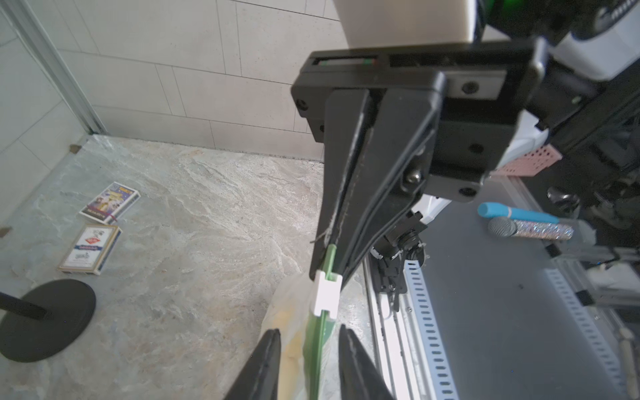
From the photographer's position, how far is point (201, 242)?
45.9 cm

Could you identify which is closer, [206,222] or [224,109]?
[206,222]

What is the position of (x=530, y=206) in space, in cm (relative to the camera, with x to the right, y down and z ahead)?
(66.2, -0.5, 67.4)

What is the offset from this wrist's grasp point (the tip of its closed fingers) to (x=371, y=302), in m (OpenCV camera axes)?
(0.118, 0.125, 0.348)

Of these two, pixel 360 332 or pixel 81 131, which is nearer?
pixel 360 332

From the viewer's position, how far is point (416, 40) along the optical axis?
9.9cm

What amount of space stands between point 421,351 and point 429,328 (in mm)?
45

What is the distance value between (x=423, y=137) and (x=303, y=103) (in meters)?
0.07

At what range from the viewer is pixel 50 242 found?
415mm

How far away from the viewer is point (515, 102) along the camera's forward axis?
9.0 centimetres

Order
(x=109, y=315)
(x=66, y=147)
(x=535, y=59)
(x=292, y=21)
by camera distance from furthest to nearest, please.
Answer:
(x=66, y=147), (x=292, y=21), (x=109, y=315), (x=535, y=59)

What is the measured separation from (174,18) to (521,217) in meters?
0.91

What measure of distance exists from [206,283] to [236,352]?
0.410ft

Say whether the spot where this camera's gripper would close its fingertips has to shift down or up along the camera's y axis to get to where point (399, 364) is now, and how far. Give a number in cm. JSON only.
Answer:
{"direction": "down", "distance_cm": 20.4}

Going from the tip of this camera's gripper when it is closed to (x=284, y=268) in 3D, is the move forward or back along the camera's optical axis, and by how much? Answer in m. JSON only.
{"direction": "forward", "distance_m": 0.361}

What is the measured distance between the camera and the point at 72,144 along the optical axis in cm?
54.9

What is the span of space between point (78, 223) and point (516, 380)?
2.879ft

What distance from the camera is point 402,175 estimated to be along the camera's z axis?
0.362 ft

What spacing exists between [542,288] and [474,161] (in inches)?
25.44

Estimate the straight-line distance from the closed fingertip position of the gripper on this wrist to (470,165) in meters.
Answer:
0.11

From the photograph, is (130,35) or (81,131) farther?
(81,131)

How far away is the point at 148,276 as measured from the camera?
0.41m

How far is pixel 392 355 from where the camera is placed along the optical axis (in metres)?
0.40

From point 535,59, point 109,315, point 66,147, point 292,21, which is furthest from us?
point 66,147

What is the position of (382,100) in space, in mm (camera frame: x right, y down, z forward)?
(31, -43, 96)

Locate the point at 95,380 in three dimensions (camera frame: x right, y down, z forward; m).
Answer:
(-0.311, 0.232, 0.319)

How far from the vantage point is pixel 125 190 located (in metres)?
0.49
